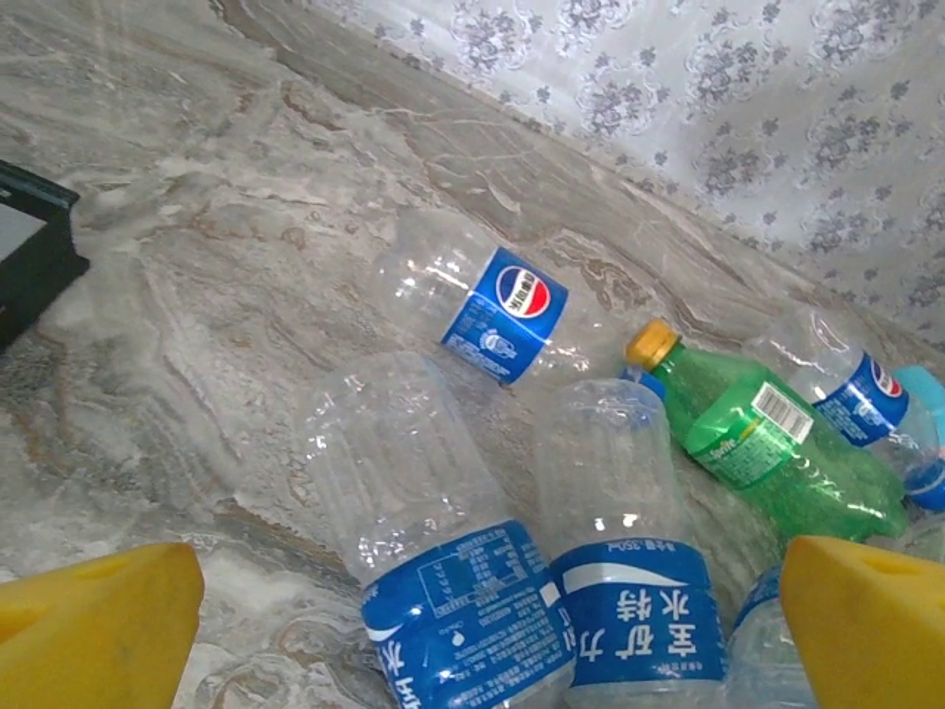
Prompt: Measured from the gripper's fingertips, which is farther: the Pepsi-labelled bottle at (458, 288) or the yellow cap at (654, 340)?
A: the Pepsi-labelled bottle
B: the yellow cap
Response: B

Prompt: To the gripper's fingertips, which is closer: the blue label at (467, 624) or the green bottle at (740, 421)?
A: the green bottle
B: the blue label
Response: B

